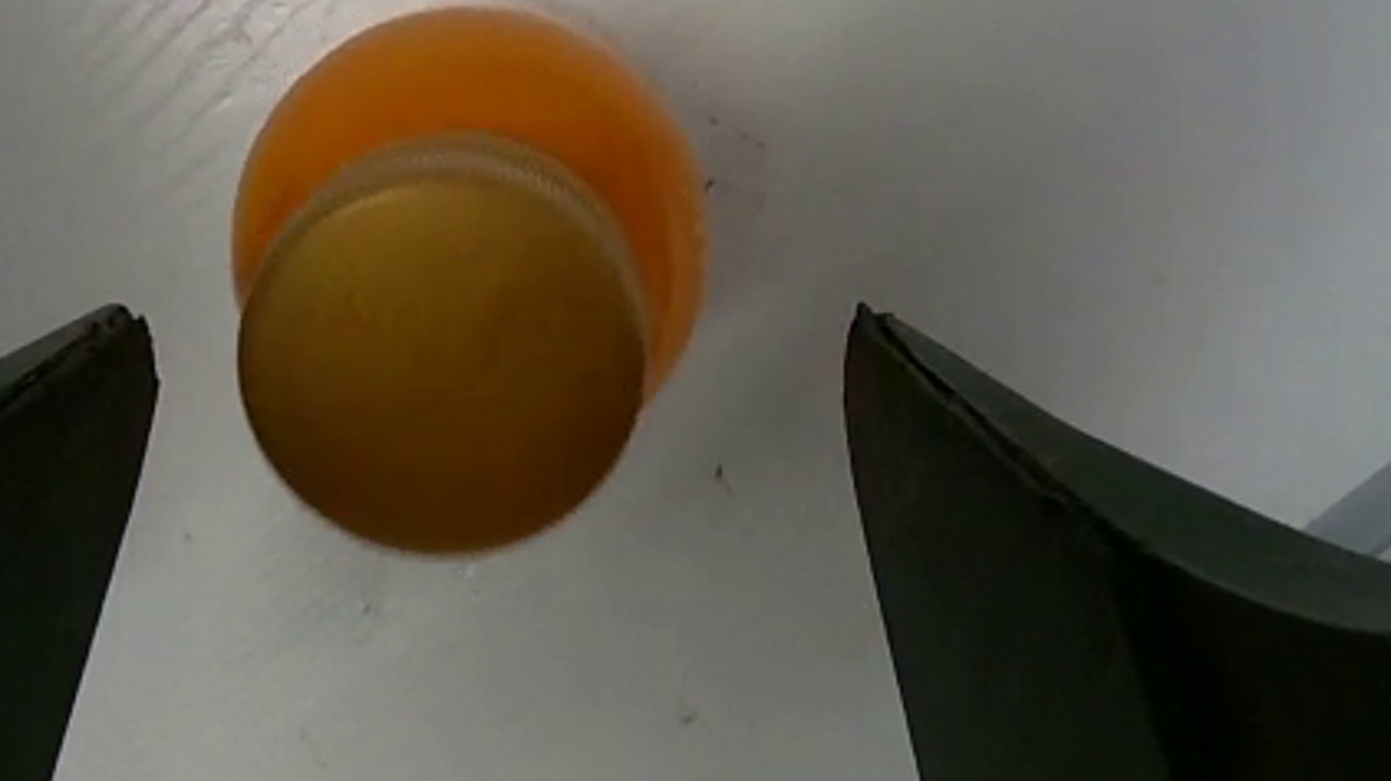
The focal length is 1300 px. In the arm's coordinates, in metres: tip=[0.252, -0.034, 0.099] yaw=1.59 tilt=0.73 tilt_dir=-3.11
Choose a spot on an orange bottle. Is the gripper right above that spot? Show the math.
Orange bottle: at (473, 196)
Going straight down, the gripper lands at: (496, 344)
Gap right in the picture ≈ 0.000 m
Gap up in the picture ≈ 0.023 m
Picture right, in the arm's axes = (cos(yaw), sin(yaw)) = (cos(1.59), sin(1.59)) = (-0.019, 1.000)
Picture up, in the arm's axes = (-sin(yaw), cos(yaw)) = (-1.000, -0.019)
Move = gap right · picture right + gap up · picture up = 0.000 · (-0.019, 1.000) + 0.023 · (-1.000, -0.019) = (-0.023, 0.000) m
Goal = tip + move = (0.252, -0.034) + (-0.023, 0.000) = (0.229, -0.034) m
Length of the move = √((-0.023)² + 0.000²) = 0.023 m
Lined up (within 0.02 m)? 0.023 ≥ 0.02, so no
